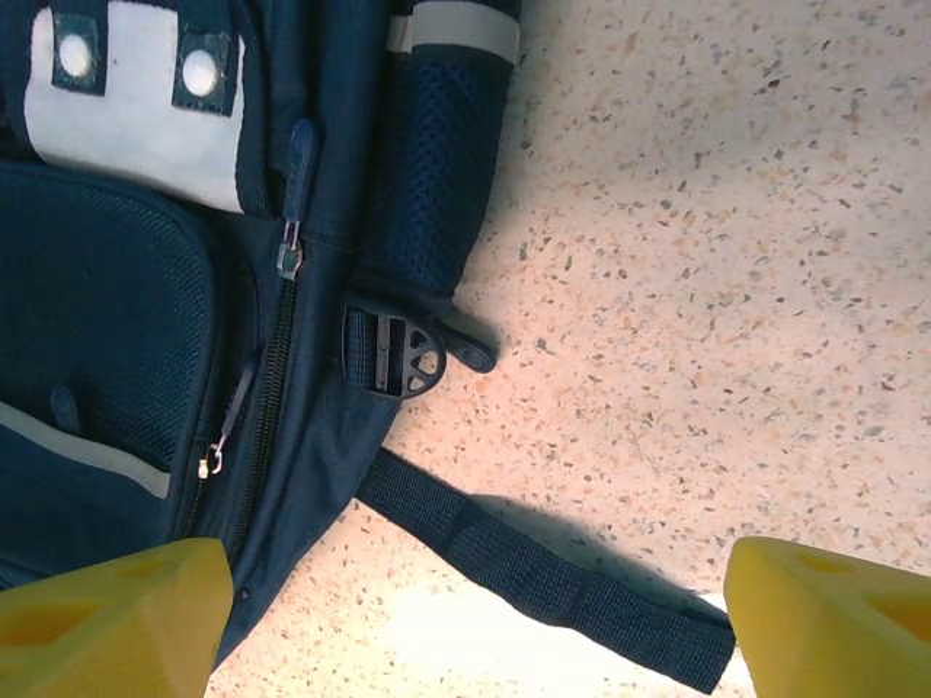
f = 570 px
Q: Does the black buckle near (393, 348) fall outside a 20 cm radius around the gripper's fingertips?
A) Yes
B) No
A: B)
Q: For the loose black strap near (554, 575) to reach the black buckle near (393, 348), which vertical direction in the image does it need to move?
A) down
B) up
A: B)
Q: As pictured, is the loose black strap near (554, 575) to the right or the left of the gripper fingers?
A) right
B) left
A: A)
